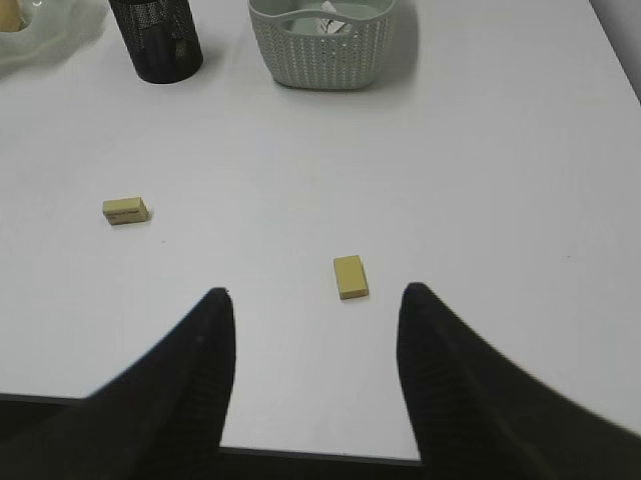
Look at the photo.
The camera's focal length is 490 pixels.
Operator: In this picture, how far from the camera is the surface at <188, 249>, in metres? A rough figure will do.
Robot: 0.41
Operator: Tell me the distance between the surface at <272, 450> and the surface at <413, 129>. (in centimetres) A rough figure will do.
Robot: 32
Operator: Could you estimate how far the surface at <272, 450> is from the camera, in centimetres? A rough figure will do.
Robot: 31
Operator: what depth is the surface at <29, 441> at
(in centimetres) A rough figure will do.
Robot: 6
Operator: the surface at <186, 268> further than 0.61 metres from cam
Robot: No
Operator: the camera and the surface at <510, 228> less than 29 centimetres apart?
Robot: No
